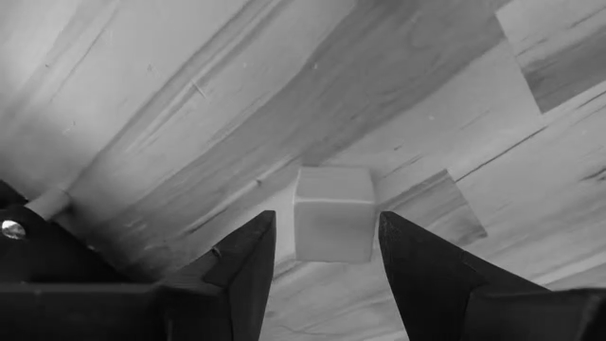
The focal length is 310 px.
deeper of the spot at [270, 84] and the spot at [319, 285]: the spot at [319, 285]
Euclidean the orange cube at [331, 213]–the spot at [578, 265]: 14.2 cm
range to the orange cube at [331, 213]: 11.2 cm
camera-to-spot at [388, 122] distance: 13.2 cm
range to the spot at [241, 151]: 14.6 cm
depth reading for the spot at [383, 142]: 13.7 cm
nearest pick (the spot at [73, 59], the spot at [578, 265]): the spot at [73, 59]
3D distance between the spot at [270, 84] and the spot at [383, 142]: 5.5 cm
